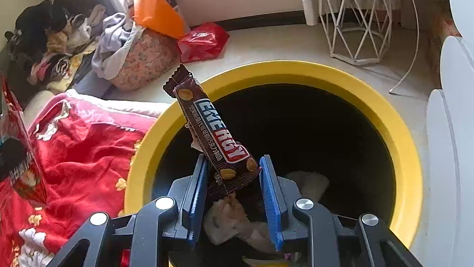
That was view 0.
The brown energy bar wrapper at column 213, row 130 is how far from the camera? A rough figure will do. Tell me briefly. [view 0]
It's roughly 117 mm from the lens.
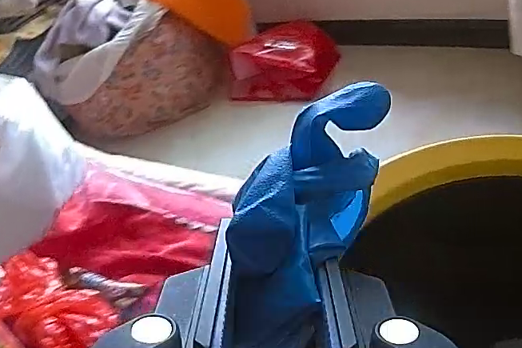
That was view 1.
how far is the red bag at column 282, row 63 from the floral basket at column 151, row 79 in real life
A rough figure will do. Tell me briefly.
I'd say 425 mm.
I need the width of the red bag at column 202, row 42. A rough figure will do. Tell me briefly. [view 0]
Approximately 365 mm.
